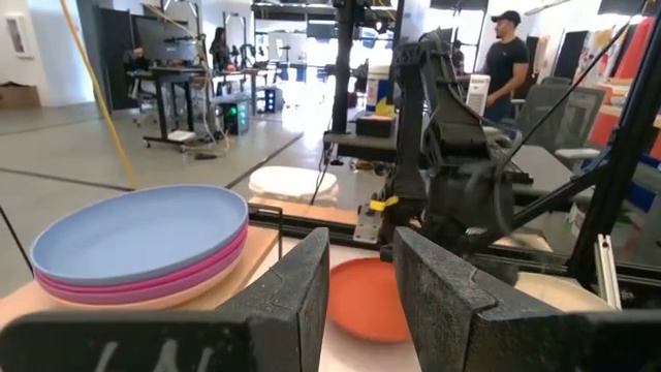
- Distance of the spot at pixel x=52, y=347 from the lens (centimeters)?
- 3.4 cm
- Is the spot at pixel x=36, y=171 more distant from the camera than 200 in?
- No
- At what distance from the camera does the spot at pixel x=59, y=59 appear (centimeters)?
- 470.8 cm
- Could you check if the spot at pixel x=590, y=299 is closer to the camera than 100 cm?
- Yes
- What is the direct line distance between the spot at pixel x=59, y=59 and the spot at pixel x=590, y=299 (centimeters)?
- 633.7 cm
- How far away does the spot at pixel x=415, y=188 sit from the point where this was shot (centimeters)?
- 65.7 cm
